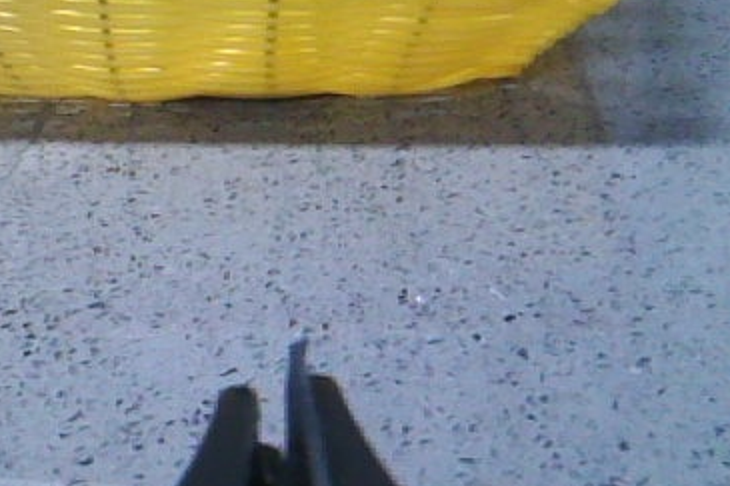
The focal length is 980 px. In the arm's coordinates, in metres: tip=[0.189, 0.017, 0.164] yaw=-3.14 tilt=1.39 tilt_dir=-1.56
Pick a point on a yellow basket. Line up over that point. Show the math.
Yellow basket: at (191, 13)
Where the gripper would land: below the image
Gap right in the image ≈ -0.024 m
Gap up in the image ≈ 0.172 m
Image right, in the arm's axes = (cos(yaw), sin(yaw)) = (cos(-3.14), sin(-3.14)) = (-1.000, -0.002)
Image up, in the arm's axes = (-sin(yaw), cos(yaw)) = (0.002, -1.000)
Move = gap right × image right + gap up × image up = -0.024 × (-1.000, -0.002) + 0.172 × (0.002, -1.000) = (0.024, -0.172) m
Goal = tip + move = (0.189, 0.017) + (0.024, -0.172) = (0.213, -0.155) m
Length of the move = √(0.024² + (-0.172)²) = 0.174 m
Lined up already (within 0.02 m)? 0.174 ≥ 0.02, so no
